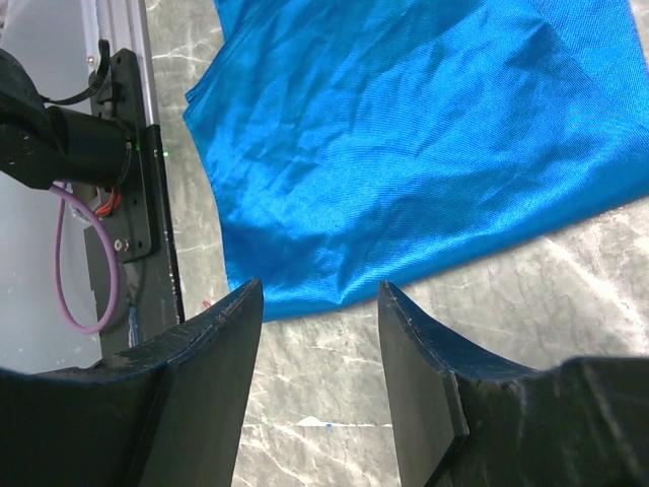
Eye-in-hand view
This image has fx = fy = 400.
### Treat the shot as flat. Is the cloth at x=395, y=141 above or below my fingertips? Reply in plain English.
The cloth at x=395, y=141 appears above the fingertips in the shot.

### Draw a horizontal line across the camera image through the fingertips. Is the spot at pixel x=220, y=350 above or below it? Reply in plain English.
In the camera image, the spot at pixel x=220, y=350 is below the fingertips.

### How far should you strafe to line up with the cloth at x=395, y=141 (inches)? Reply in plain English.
With respect to the gripper tips, the lateral displacement of the cloth at x=395, y=141 is 1.7 inches to the right.

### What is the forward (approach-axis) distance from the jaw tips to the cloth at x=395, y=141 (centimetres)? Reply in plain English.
Only counting the approach direction, the cloth at x=395, y=141 is forward of the fingertip plane by 12.0 centimetres.

